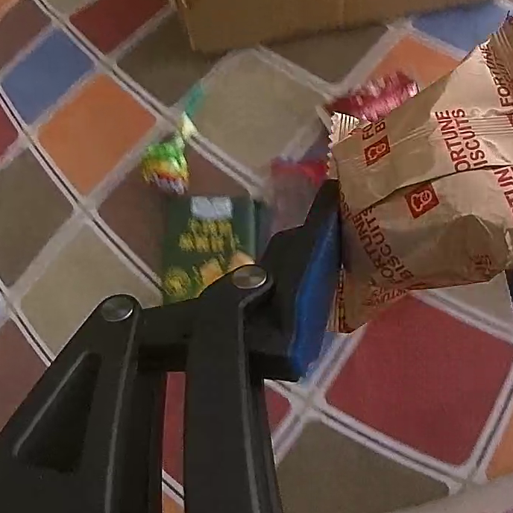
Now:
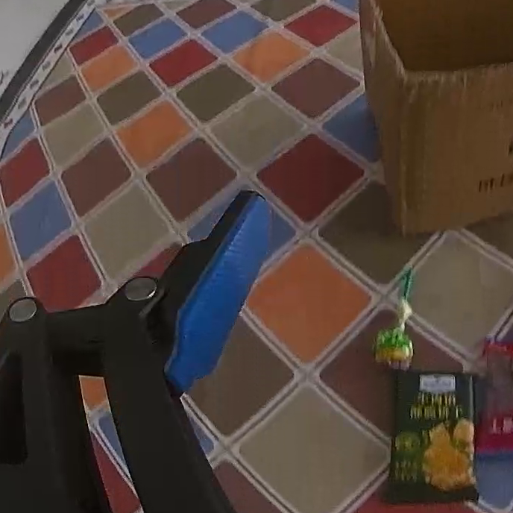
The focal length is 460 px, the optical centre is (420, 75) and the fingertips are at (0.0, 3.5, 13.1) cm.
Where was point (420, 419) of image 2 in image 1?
[191, 252]
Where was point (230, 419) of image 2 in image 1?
[13, 266]
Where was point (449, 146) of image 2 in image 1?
out of view
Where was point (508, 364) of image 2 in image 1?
[297, 186]
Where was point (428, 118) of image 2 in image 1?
out of view
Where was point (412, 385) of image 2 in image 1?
[183, 210]
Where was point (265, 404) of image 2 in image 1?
[45, 246]
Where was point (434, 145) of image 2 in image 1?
out of view
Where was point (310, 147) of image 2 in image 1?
out of view
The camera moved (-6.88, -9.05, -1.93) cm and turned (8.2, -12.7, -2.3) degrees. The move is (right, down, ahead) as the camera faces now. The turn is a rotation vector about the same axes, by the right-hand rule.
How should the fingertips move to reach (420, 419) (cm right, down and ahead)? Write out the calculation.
Same point in image 1: (191, 252)
Lens distortion: too large to triangulate
Depth by eye ≈ 20.8 cm
Right of the camera ≈ 0.0 cm
Down from the camera ≈ 19.6 cm
From the fingertips = (right, down, depth) - fingertips = (0.0, 19.6, 20.8) - (0.0, 3.5, 13.1) = (0.0, 16.1, 7.7) cm
Is that point where the fingertips would close? no
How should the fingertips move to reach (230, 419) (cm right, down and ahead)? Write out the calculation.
Same point in image 1: (13, 266)
Lens distortion: too large to triangulate
Depth by eye ≈ 20.4 cm
Right of the camera ≈ -11.6 cm
Down from the camera ≈ 21.0 cm
From the fingertips = (right, down, depth) - fingertips = (-11.6, 21.0, 20.4) - (0.0, 3.5, 13.1) = (-11.6, 17.5, 7.3) cm
Is that point where the fingertips would close? no
